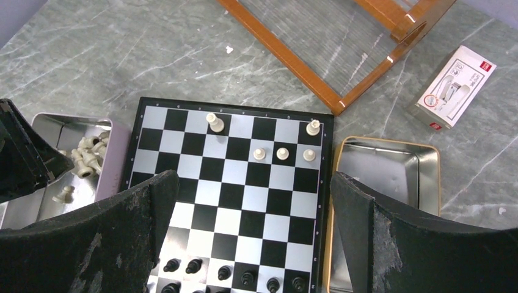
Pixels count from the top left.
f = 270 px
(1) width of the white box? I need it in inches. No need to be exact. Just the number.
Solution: 2
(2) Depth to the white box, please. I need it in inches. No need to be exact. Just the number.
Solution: 13
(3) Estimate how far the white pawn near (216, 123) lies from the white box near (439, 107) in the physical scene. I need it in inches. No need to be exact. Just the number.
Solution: 11
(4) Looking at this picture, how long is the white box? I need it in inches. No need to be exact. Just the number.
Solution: 4
